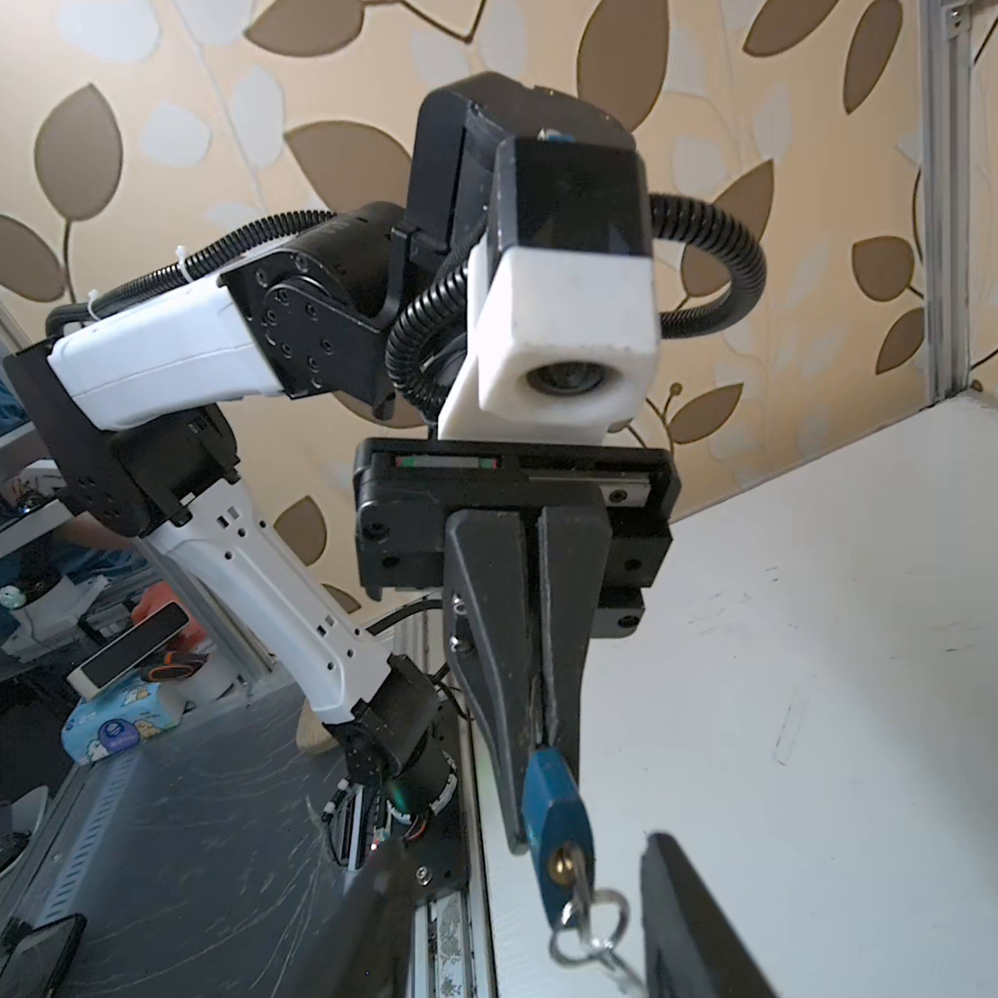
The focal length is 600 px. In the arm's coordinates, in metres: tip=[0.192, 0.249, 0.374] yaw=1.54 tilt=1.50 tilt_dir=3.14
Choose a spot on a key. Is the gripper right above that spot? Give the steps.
Key: at (585, 893)
Where the gripper would land: below the image
Error right in the image ≈ 0.004 m
Error up in the image ≈ 0.009 m
Image right, in the arm's axes = (cos(yaw), sin(yaw)) = (cos(1.54), sin(1.54)) = (0.031, 1.000)
Image up, in the arm's axes = (-sin(yaw), cos(yaw)) = (-1.000, 0.031)
Move = error right × image right + error up × image up = 0.004 × (0.031, 1.000) + 0.009 × (-1.000, 0.031) = (-0.009, 0.004) m
Target = tip + move = (0.192, 0.249) + (-0.009, 0.004) = (0.183, 0.253) m
Distance to move = √((-0.009)² + 0.004²) = 0.010 m
Lined up (within 0.02 m)? 0.010 < 0.02, so yes
